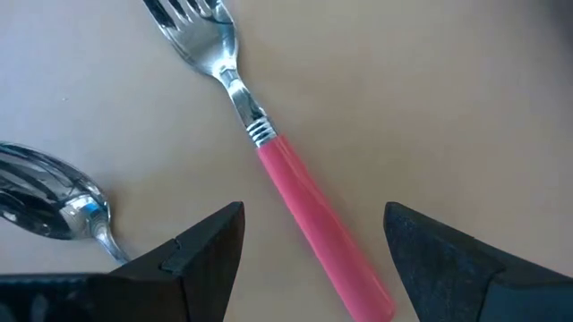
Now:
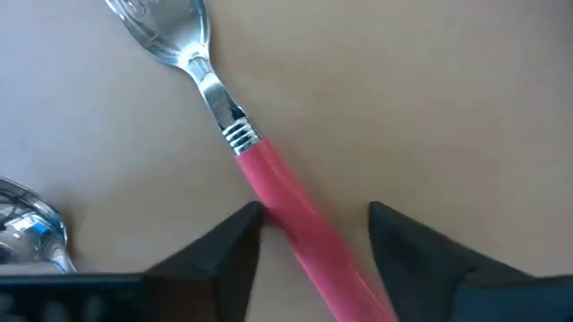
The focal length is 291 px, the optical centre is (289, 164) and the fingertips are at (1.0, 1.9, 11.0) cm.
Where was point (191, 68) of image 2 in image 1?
[222, 76]
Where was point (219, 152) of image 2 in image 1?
[242, 146]
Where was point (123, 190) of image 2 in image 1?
[160, 177]
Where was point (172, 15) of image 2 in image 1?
[207, 35]
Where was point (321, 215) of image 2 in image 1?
[329, 202]
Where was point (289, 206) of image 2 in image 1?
[300, 193]
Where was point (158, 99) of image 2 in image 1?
[192, 102]
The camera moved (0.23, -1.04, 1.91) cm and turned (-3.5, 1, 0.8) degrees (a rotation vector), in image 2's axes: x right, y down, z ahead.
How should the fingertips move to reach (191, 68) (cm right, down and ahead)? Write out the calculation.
Same point in image 1: (222, 76)
Lens distortion: small
With the camera's turn undone = (222, 76) rotated by (3.5, -1, -0.8) degrees = (214, 57)
Parallax in x = 214 − 191 = 23 px
Pixels from centre = 214 − 289 = -75 px
Depth = (focal length × move right − pixels from centre × move ahead) / parallax = (291 × 0.23 − (-75) × 1.91) / 23 = (66.93 − (-143.25)) / 23 = 210.18 / 23 = 9.1 cm
Right of the camera = (x − centre x) × depth / focal length = (191 − 289) × 9.1 / 291 = -3.1 cm
Down from the camera = (y − centre y) × depth / focal length = (68 − 164) × 9.1 / 291 = -3.0 cm
Offset = (right, down, depth) − fingertips = (-3.1, -3.0, 9.1) − (1.0, 1.9, 11.0) = (-4.1, -4.9, -1.9) cm
If I closed now, would that point be between the fingertips? no
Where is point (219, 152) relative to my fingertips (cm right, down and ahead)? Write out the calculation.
Same point in image 1: (242, 146)
Lens distortion: small
With the camera's turn undone = (242, 146) rotated by (3.5, -1, -0.8) degrees = (236, 129)
Parallax in y = 129 − 152 = -23 px
Pixels from centre = 129 − 164 = -35 px
Depth = (focal length × move down − pixels from centre × move ahead) / parallax = (291 × (-1.04) − (-35) × 1.91) / (-23) = (-302.64 − (-66.85)) / (-23) = -235.79 / (-23) = 10.3 cm
Right of the camera = (x − centre x) × depth / focal length = (219 − 289) × 10.3 / 291 = -2.5 cm
Down from the camera = (y − centre y) × depth / focal length = (152 − 164) × 10.3 / 291 = -0.4 cm
Offset = (right, down, depth) − fingertips = (-2.5, -0.4, 10.3) − (1.0, 1.9, 11.0) = (-3.5, -2.3, -0.7) cm
If I closed now, would that point be between the fingertips? no
